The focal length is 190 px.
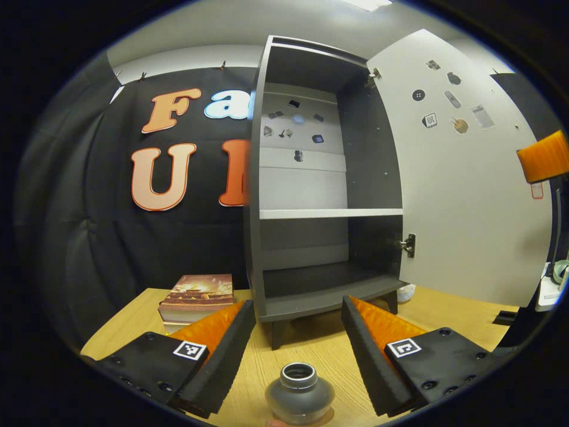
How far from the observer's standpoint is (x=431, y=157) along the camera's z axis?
29.5 centimetres

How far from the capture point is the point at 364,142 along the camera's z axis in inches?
21.27

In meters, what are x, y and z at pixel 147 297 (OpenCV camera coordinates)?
(-0.522, 0.353, 0.509)

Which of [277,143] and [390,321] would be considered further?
[277,143]

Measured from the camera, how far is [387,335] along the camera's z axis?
76mm

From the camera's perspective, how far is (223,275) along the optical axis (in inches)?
21.35

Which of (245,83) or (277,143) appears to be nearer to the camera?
(277,143)

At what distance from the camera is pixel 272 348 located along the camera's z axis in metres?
0.323

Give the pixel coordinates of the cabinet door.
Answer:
(462, 196)

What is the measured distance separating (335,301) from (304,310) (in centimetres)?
7.0

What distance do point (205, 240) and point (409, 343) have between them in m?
0.727

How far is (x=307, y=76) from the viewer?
21.85 inches

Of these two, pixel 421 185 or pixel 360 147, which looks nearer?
pixel 421 185

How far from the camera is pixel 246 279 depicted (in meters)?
0.712

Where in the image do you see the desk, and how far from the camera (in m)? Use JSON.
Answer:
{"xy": [308, 343], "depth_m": 0.339}

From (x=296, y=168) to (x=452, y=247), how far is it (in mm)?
521

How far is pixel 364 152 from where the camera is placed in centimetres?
54.6

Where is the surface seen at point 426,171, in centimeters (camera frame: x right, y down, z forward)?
(30.4, -10.6, 31.5)

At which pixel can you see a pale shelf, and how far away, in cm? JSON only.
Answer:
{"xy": [330, 213], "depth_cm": 32.4}

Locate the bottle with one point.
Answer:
(299, 394)

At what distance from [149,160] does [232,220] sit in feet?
1.613
